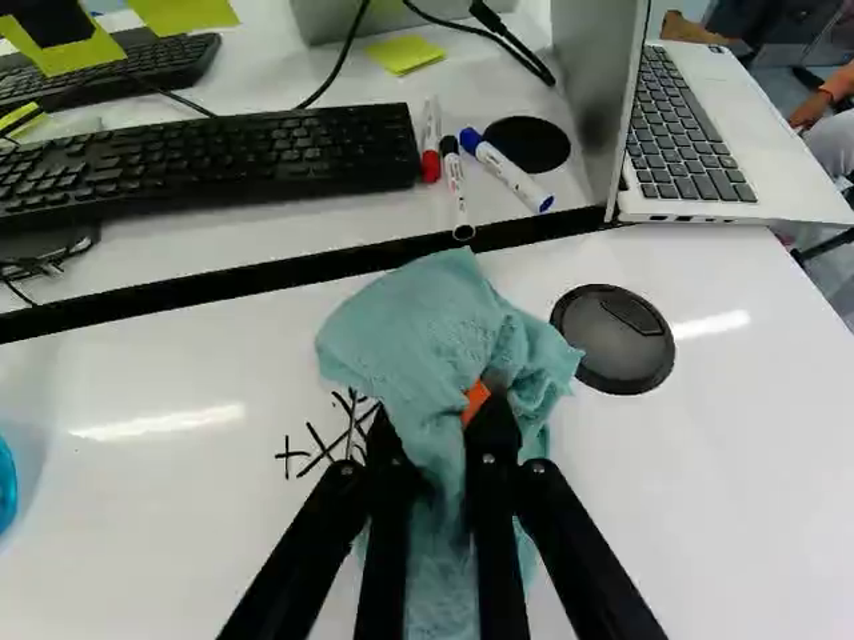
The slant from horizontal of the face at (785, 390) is 0 deg.
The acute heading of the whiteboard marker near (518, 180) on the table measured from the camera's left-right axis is 55 deg.
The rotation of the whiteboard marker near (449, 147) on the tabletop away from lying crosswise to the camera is 85 deg.
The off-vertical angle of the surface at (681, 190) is 86 deg.
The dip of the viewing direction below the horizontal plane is 63 deg.
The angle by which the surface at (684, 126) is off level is 1 deg.
